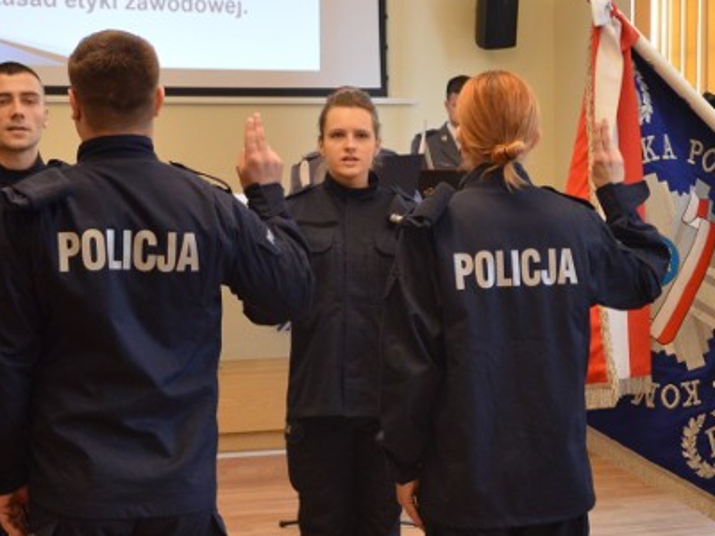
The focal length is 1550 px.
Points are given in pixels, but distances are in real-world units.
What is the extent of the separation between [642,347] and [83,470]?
1.48 metres

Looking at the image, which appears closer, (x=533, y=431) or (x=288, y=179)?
(x=533, y=431)

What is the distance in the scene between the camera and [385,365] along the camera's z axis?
2.85 metres

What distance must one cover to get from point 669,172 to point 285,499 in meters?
3.59

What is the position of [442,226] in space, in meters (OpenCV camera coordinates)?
(0.15, -0.08, 2.79)

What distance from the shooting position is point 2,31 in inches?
324

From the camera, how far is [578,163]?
3514mm

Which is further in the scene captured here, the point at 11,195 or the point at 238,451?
the point at 238,451

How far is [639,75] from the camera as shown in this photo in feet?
11.7

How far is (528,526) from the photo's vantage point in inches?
109

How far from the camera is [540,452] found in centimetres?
277

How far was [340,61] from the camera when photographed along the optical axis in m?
8.77

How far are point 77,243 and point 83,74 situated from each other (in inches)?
11.4

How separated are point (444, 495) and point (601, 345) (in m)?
0.78

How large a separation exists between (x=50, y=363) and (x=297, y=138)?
6135mm

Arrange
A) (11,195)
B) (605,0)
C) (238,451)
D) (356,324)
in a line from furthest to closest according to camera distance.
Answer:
(238,451) → (356,324) → (605,0) → (11,195)

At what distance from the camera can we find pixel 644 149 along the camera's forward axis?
3.59m

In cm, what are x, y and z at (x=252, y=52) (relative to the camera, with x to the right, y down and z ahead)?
(-57, -118, 861)

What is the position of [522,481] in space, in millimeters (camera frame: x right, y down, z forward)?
(295, 382, 2746)

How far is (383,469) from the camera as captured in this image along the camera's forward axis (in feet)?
13.3

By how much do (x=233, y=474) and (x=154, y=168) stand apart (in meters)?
4.97

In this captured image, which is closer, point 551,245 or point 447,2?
point 551,245

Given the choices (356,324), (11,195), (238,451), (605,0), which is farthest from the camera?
(238,451)
